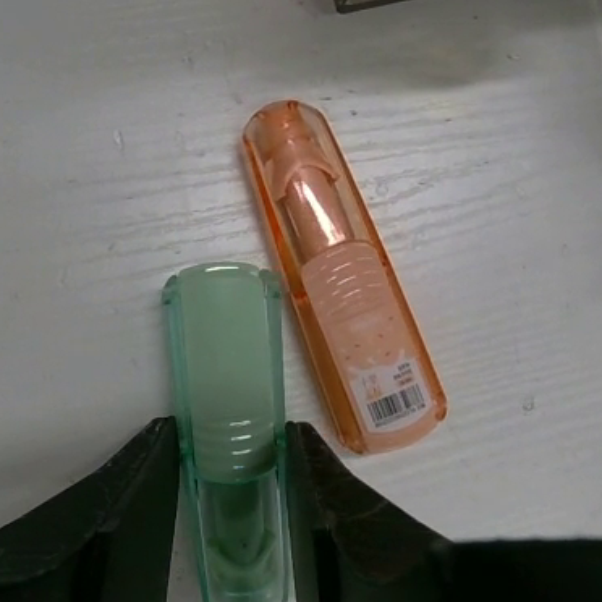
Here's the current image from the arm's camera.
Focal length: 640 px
[INFO] the orange tube length: 0.086 m.
[INFO] width across the orange tube: 0.025 m.
